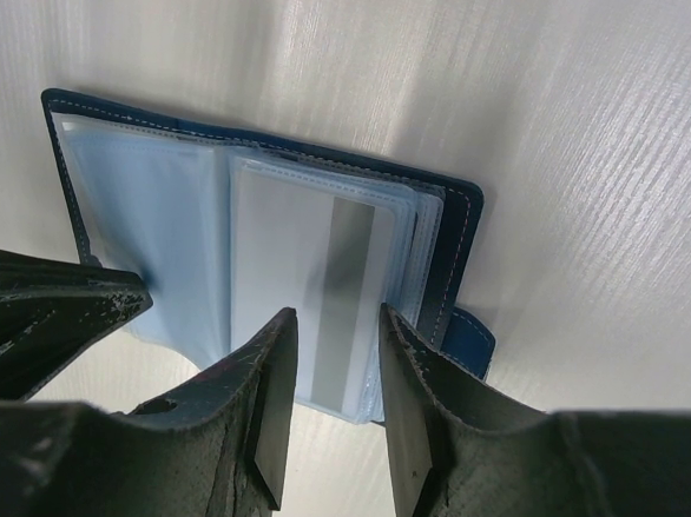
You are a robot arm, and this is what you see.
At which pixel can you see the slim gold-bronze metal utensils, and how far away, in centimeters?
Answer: not in this picture
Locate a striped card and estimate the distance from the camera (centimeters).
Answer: (322, 262), 15.2 centimeters
